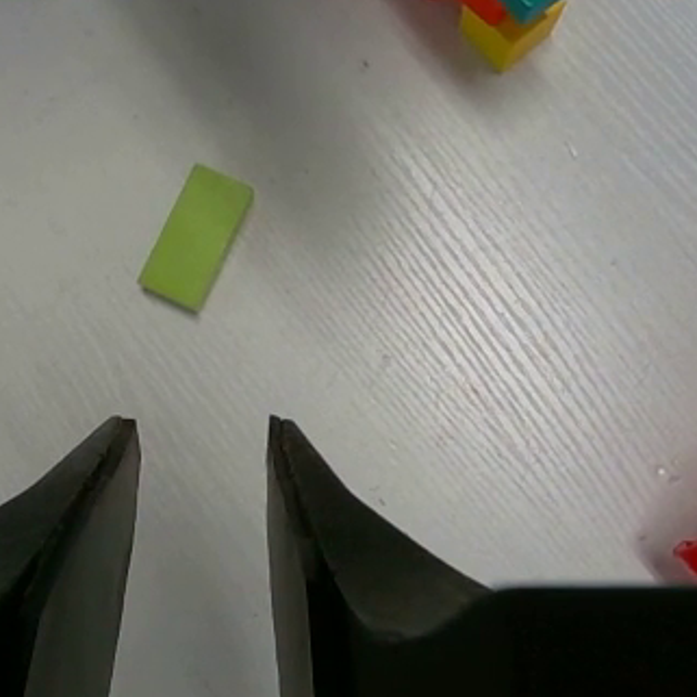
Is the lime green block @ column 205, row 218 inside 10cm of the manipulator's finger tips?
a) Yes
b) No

b

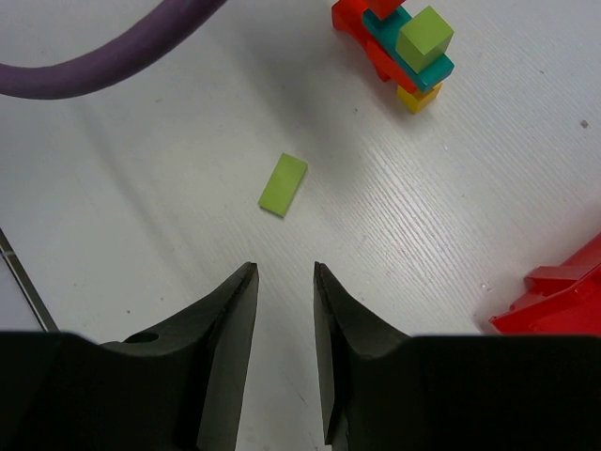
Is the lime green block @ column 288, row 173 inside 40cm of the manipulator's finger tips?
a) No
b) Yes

b

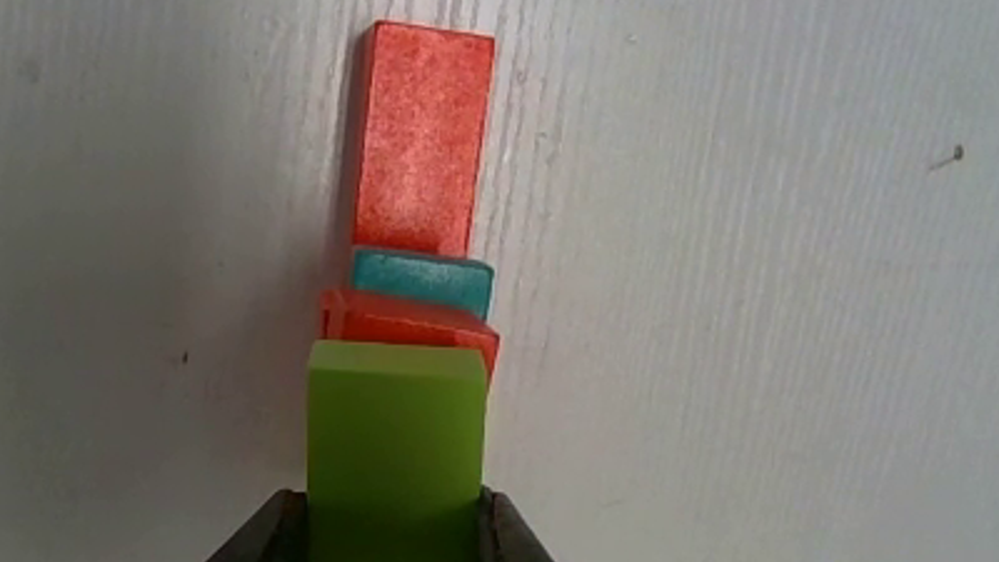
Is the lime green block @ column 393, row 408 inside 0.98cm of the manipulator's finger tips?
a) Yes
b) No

b

